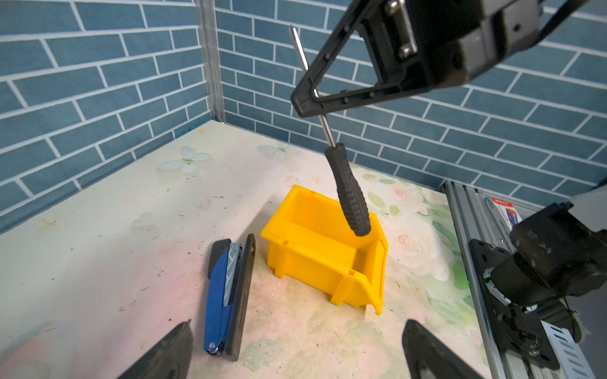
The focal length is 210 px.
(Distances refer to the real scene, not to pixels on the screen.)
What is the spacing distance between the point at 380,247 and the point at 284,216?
0.16 m

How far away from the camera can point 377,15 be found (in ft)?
0.37

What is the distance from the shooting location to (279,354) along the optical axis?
0.26 meters

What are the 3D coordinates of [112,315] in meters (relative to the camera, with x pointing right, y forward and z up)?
(-0.227, 0.261, -0.130)

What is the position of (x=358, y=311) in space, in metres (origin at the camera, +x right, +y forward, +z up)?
(0.087, 0.302, -0.145)

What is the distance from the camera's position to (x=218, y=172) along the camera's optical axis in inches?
19.02

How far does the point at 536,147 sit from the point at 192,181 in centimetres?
76.3

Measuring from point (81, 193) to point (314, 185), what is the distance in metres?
0.45

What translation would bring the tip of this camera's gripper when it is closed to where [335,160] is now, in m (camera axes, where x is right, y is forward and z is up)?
(0.028, 0.057, 0.079)

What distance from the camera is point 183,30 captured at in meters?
0.52

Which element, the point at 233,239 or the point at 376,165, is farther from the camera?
the point at 376,165

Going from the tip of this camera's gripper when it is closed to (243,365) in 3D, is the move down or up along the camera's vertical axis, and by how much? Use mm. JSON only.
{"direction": "down", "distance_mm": 124}

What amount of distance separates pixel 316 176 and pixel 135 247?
0.38 meters

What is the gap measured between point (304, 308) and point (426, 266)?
23.7 cm

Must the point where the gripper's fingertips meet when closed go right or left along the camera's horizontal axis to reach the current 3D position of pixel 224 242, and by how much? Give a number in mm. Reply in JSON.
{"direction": "left", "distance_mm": 108}

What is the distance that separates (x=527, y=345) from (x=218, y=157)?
2.059 feet

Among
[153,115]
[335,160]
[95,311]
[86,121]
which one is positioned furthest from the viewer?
[153,115]

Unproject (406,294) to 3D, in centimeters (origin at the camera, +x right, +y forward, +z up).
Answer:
(17.2, 33.3, -13.4)

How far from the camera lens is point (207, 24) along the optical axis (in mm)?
548

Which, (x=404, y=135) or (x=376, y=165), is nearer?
(x=404, y=135)

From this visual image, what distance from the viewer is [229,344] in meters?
0.23

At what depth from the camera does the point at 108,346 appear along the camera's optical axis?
0.785ft

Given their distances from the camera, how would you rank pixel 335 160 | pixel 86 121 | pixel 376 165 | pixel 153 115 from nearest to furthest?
pixel 335 160, pixel 86 121, pixel 153 115, pixel 376 165

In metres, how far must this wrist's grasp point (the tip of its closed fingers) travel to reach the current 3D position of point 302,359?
0.20

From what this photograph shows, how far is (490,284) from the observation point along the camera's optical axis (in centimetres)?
34.5

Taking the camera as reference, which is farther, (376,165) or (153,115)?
(376,165)

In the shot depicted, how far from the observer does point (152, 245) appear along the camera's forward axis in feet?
1.10
